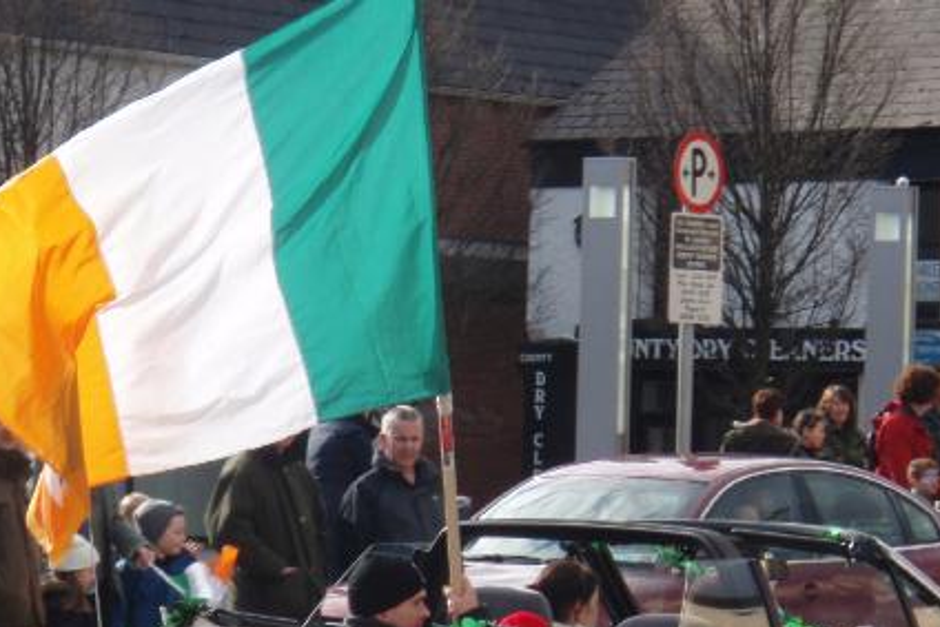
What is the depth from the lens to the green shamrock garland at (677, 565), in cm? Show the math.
Edges: (655, 554), (704, 571)
Actual size parallel to the image plane: about 16.4 cm
Apparent size = sqrt((704 - 655)^2 + (571 - 554)^2) = 52 px
Focal length: about 2780 px
Distance from the camera = focal length * actual size / apparent size = 2780 * 16.4 / 52 = 876.8 cm
